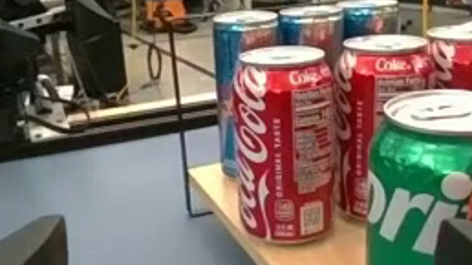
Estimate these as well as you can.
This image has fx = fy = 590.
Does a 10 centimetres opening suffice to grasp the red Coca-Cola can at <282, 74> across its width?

yes

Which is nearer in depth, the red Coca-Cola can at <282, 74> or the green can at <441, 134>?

The green can is nearer.

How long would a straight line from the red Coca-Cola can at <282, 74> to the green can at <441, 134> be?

Straight line: 15.2 centimetres.

